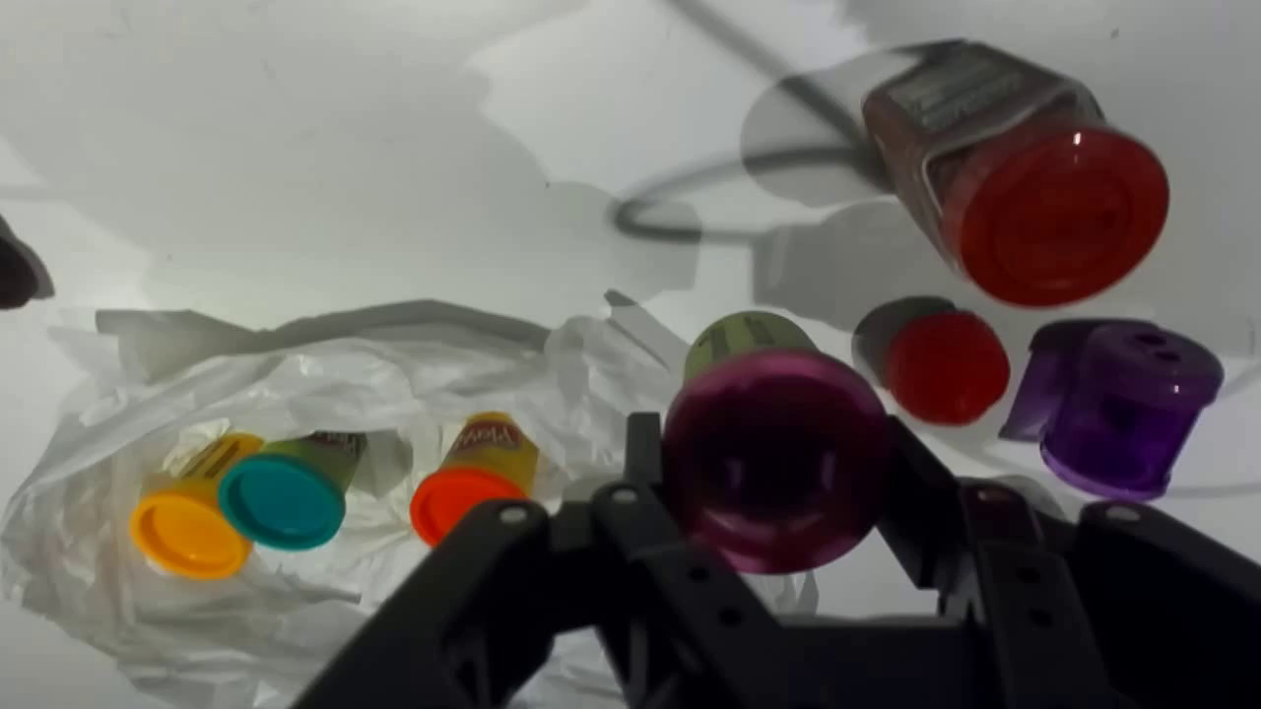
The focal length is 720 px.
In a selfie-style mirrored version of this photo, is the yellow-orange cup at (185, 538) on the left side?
No

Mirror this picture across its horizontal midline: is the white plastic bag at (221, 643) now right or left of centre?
Left

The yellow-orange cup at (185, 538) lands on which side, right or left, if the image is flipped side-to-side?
Right

